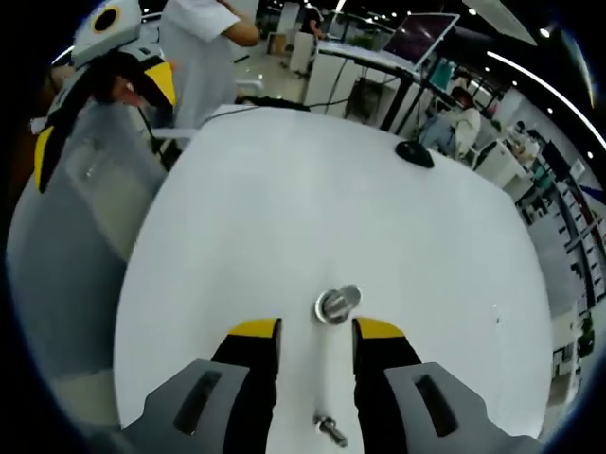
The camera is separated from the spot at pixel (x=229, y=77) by 60 cm.
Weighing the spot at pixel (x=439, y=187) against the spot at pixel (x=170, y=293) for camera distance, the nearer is the spot at pixel (x=170, y=293).
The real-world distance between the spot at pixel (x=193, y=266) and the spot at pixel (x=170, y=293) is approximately 4 cm.
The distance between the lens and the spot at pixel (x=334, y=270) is 22 cm.
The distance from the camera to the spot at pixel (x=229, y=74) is 59 cm.
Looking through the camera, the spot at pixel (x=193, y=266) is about 19 cm away.
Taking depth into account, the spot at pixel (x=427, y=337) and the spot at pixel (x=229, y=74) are 100 cm apart.
